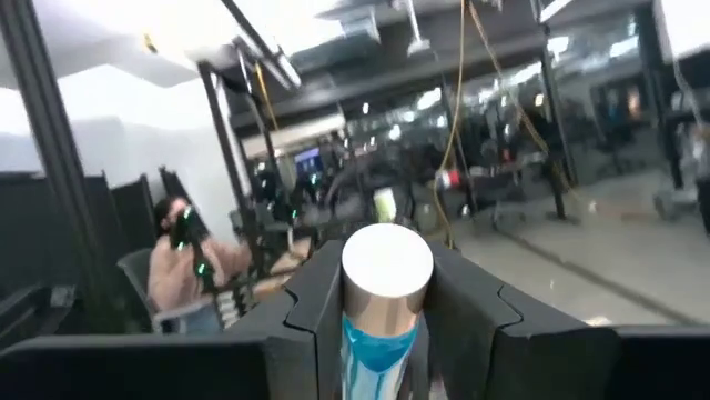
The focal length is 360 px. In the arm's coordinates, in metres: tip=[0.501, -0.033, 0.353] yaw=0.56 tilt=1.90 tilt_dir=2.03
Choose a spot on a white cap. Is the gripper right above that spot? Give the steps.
White cap: pixel (386, 265)
Spot straight below the gripper: (387, 257)
Gap right in the picture ~ -0.001 m
Gap up in the picture ~ -0.010 m
Picture right, in the arm's axes = (cos(yaw), sin(yaw)) = (cos(0.56), sin(0.56)) = (0.847, 0.531)
Picture up, in the arm's axes = (-sin(yaw), cos(yaw)) = (-0.531, 0.847)
Move = gap right * picture right + gap up * picture up = -0.001 * (0.847, 0.531) + (-0.010) * (-0.531, 0.847) = (0.004, -0.009) m
New position = tip + move = (0.501, -0.033) + (0.004, -0.009) = (0.505, -0.042) m
Length of the move = sqrt(0.004**2 + (-0.009)**2) = 0.010 m
Lined up (within 0.02 m)? 0.010 < 0.02, so yes
